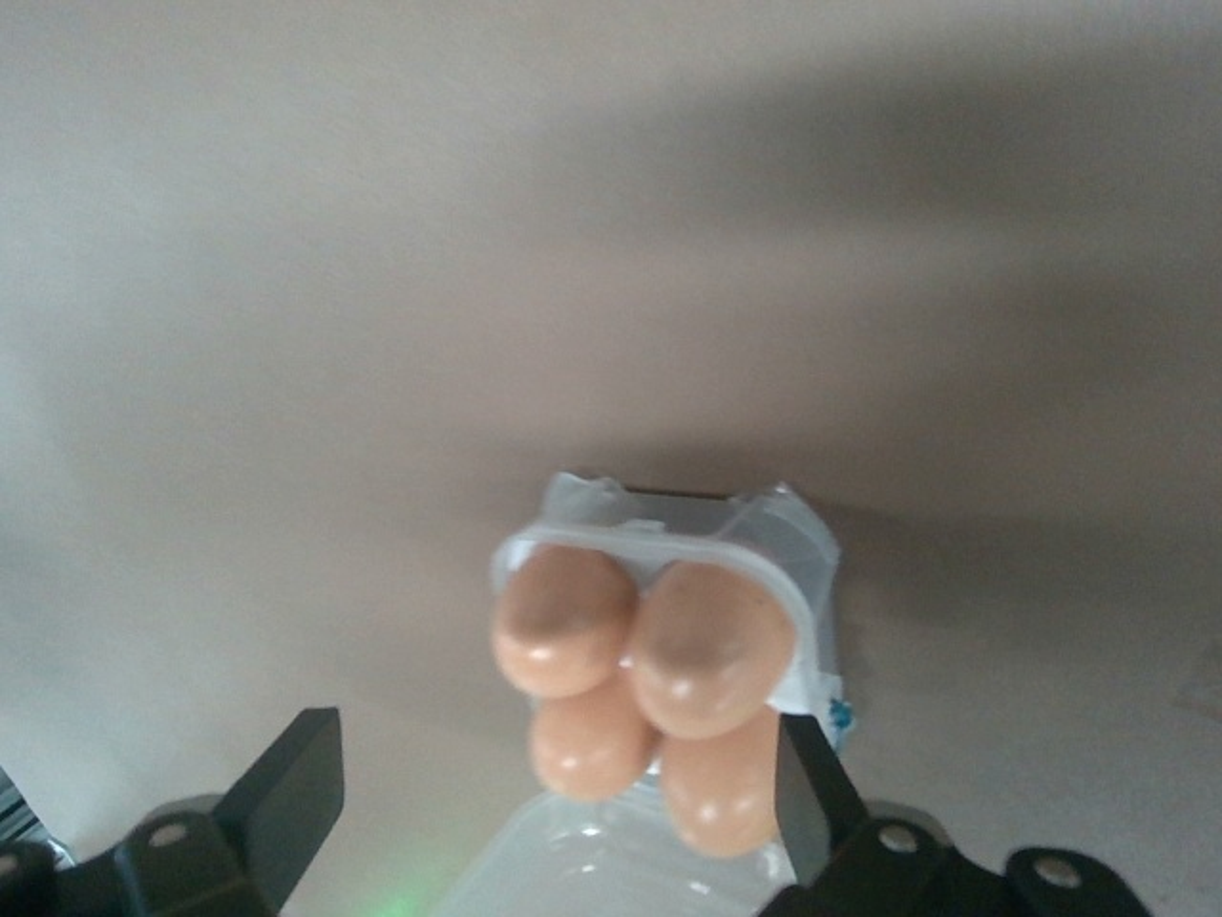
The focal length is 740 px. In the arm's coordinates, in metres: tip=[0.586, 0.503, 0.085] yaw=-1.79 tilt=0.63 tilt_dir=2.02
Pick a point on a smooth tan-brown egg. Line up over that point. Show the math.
Smooth tan-brown egg: at (711, 644)
Going straight down, the gripper lands at: (642, 632)
Error right in the image ≈ 0.019 m
Error up in the image ≈ 0.004 m
Image right, in the arm's axes = (cos(yaw), sin(yaw)) = (cos(-1.79), sin(-1.79)) = (-0.217, -0.976)
Image up, in the arm's axes = (-sin(yaw), cos(yaw)) = (0.976, -0.217)
Move = error right × image right + error up × image up = 0.019 × (-0.217, -0.976) + 0.004 × (0.976, -0.217) = (0.000, -0.019) m
Target = tip + move = (0.586, 0.503) + (0.000, -0.019) = (0.586, 0.484) m
Distance to move = √(0.000² + (-0.019)²) = 0.019 m
Lined up already (within 0.02 m)? 0.019 < 0.02, so yes
